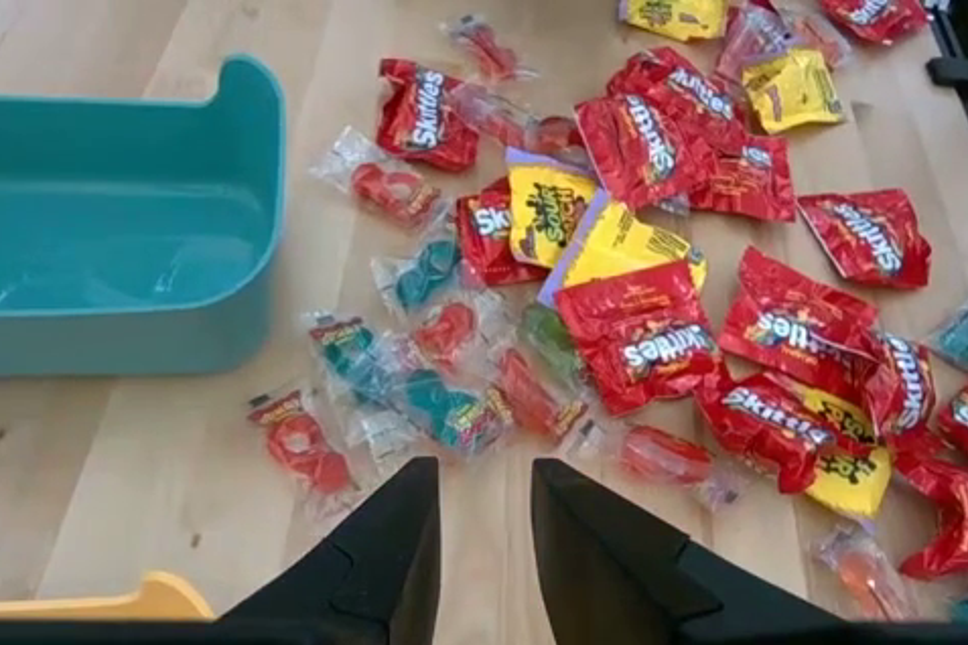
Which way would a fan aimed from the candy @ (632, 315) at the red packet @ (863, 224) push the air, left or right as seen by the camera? Right.
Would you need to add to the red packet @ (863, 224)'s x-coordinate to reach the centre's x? No.
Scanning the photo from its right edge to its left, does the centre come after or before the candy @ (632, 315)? After.
